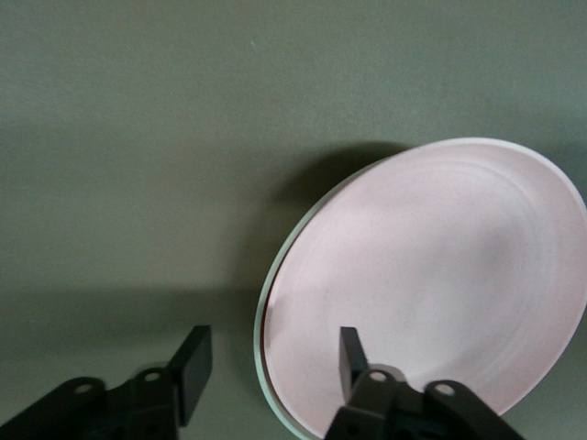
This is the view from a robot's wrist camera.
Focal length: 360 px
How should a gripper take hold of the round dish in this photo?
Gently, by its rim
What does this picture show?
It shows a pale pink plate on a grey-green surface, with a black gripper's fingers at the bottom of the view.
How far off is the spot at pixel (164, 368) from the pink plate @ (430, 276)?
approx 163 millimetres
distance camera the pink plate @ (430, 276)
It's 220 millimetres away.
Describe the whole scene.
A round, pale pink plate with a light rim sits on the right over a plain grey-green surface, with a pale edge showing beneath its left side. Two black gripper fingers reach in from the bottom, one of them overlapping the plate. Soft shadows fall across the otherwise empty surface on the left.
